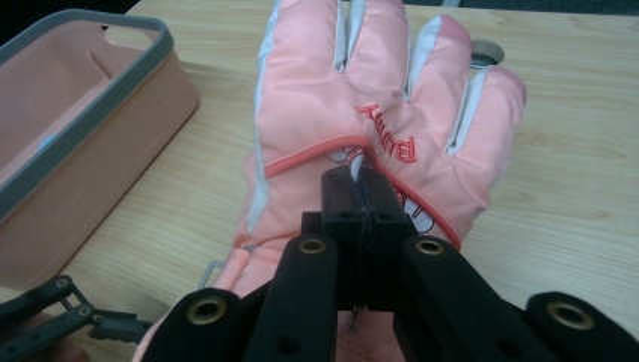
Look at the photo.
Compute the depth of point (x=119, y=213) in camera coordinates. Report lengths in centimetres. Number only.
30.7

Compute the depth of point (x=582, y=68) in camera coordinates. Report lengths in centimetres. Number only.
30.8

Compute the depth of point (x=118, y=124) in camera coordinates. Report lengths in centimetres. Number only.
28.4

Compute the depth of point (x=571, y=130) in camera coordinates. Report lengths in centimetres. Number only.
27.3

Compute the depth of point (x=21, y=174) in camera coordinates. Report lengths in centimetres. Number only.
22.9

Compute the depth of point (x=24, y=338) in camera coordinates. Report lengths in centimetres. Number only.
17.5

